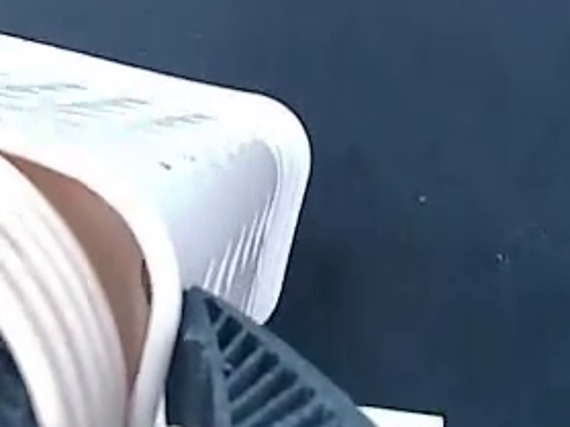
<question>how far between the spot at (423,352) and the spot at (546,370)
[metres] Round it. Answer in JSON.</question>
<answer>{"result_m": 0.03}</answer>
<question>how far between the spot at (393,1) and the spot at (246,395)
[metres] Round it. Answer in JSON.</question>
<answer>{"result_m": 0.23}</answer>
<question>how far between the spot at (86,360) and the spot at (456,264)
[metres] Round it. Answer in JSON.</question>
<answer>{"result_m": 0.19}</answer>
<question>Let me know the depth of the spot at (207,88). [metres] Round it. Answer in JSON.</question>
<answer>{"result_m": 0.29}</answer>
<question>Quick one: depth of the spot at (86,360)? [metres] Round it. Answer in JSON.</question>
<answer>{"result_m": 0.11}</answer>
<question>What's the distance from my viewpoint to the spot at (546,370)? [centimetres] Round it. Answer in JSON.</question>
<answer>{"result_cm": 27}</answer>
